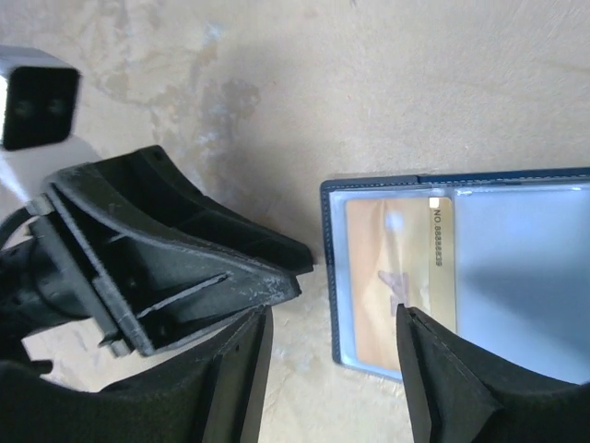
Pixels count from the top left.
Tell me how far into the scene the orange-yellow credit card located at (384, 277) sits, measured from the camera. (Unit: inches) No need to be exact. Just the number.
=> 8
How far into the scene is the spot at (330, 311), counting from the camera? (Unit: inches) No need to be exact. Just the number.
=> 9
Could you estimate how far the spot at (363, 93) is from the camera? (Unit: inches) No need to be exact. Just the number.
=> 8
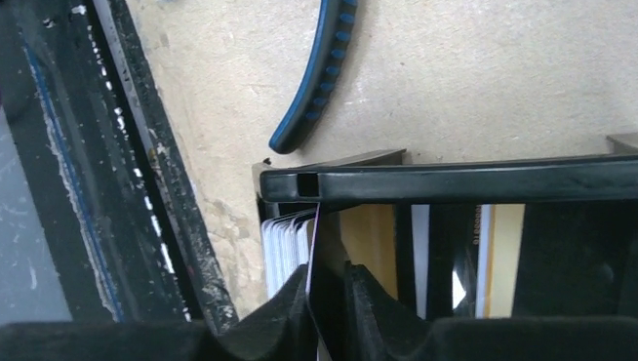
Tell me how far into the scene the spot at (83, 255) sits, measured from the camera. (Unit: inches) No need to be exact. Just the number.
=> 12
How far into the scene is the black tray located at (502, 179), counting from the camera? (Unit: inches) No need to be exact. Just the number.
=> 4
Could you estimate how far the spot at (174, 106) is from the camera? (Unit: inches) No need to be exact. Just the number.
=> 10
